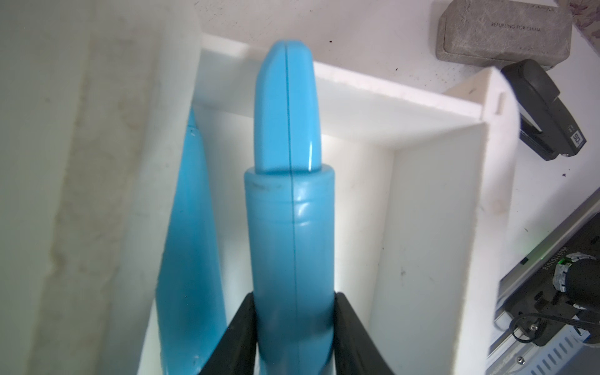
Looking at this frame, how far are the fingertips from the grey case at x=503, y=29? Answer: 41.2 centimetres
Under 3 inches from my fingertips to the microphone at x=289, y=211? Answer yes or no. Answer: yes
